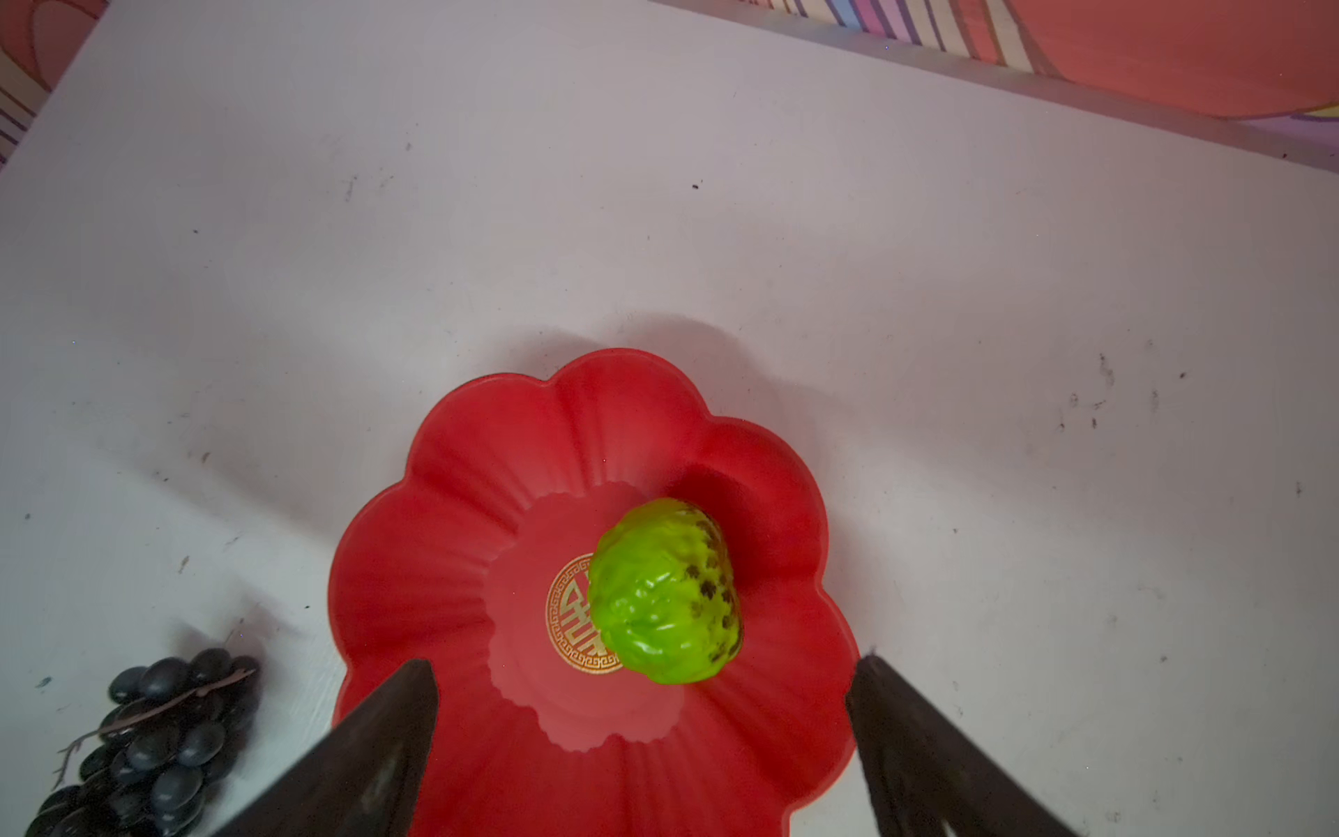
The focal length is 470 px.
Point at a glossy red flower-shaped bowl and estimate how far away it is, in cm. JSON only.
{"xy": [569, 748], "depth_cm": 25.3}
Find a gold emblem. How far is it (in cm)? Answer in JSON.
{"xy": [574, 635], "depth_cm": 26.5}
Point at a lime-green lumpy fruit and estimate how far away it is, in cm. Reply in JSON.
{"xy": [662, 579], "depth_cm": 19.9}
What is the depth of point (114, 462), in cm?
32.0
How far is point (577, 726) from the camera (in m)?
0.255
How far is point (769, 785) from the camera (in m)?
0.206
